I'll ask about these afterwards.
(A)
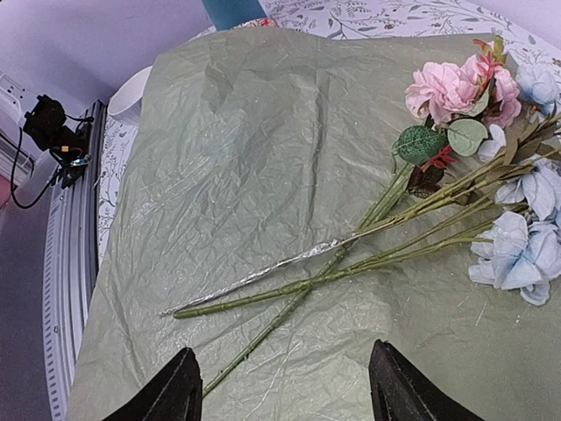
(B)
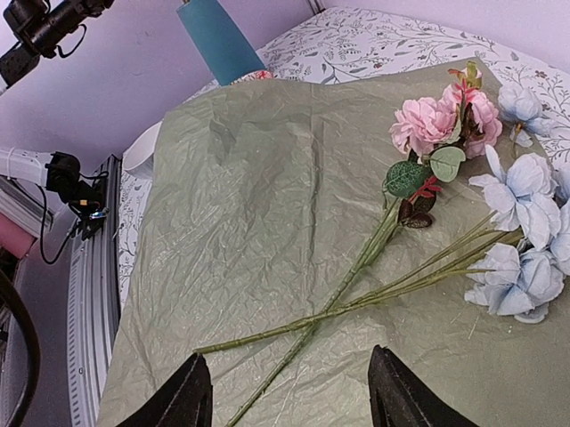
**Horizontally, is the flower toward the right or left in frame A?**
right

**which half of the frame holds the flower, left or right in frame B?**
right

